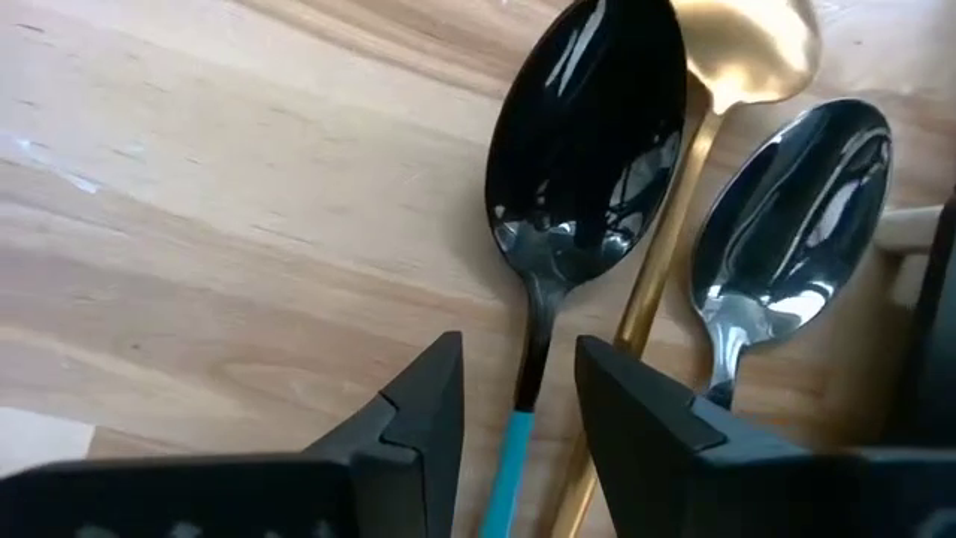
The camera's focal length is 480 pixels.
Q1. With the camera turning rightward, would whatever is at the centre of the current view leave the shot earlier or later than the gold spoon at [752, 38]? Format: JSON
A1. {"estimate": "earlier"}

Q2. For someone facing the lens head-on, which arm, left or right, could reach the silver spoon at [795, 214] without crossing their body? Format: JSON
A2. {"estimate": "left"}

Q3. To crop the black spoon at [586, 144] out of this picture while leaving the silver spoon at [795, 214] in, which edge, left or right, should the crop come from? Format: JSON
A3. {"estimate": "left"}

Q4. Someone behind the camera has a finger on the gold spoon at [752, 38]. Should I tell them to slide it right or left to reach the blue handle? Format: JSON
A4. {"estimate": "left"}

